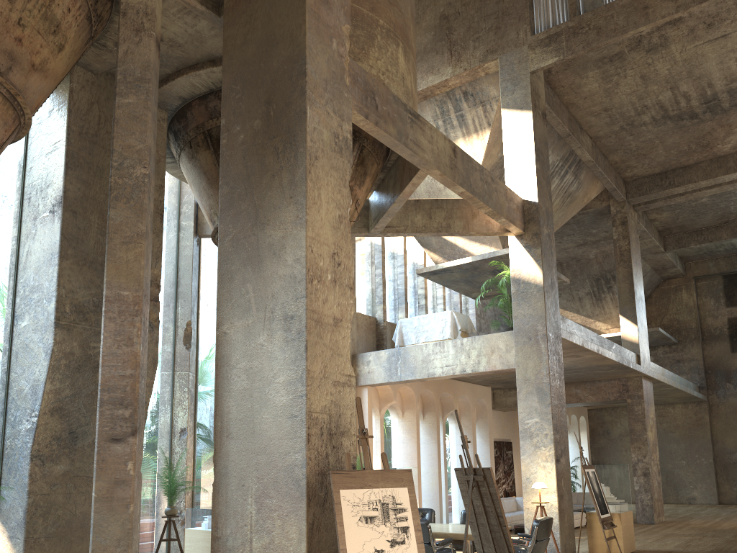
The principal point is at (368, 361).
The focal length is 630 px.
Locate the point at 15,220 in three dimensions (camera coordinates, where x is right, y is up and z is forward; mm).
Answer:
(-17893, 7162, 32058)

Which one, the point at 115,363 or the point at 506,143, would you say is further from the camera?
the point at 506,143

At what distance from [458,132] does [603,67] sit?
3.07m

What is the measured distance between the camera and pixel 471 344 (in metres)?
12.3

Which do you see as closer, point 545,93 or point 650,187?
point 545,93

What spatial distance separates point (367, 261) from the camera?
52377 millimetres

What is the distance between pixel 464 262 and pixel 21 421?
33.0 feet

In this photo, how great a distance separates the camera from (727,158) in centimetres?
1631

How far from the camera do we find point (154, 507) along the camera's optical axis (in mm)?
40832

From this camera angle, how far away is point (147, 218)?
5.65 meters

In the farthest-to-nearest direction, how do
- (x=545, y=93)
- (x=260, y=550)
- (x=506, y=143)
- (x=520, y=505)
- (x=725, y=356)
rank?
(x=725, y=356)
(x=520, y=505)
(x=545, y=93)
(x=506, y=143)
(x=260, y=550)

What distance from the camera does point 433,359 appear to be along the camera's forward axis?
501 inches

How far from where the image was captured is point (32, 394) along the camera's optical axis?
7059 millimetres

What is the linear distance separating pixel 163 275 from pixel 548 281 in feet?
122

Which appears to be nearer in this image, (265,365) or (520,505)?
(265,365)

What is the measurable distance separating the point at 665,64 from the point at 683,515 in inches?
498

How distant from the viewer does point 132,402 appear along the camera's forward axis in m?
5.29

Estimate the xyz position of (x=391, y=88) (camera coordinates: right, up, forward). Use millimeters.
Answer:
(309, 3605, 8352)

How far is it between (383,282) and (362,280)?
742 inches

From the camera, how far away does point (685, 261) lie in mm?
24909

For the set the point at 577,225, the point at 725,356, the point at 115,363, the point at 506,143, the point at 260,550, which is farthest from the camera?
the point at 725,356

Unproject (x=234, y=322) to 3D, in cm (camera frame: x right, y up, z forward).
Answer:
(-116, 34, 551)

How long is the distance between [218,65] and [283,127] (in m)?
2.86
